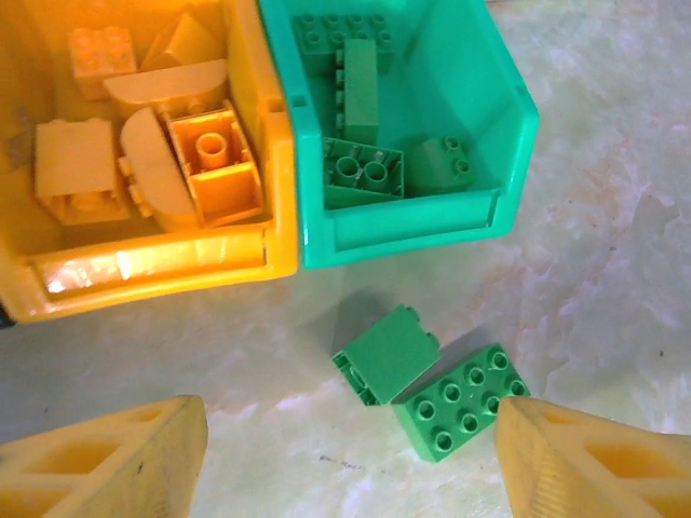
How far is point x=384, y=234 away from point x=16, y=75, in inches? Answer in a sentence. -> The real-world distance between point x=384, y=234 and point x=16, y=75 is approximately 7.4 inches.
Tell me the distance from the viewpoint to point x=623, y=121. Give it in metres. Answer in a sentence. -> From the viewpoint of this photo, point x=623, y=121 is 0.330 metres away.
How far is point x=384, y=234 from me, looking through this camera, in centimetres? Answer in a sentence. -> From where the picture was taken, point x=384, y=234 is about 21.3 centimetres away.
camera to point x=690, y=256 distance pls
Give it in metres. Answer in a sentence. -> Measured from the camera, point x=690, y=256 is 0.297 metres away.
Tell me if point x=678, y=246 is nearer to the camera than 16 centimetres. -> No
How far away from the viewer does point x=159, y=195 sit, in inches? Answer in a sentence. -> Measured from the camera, point x=159, y=195 is 7.8 inches away.
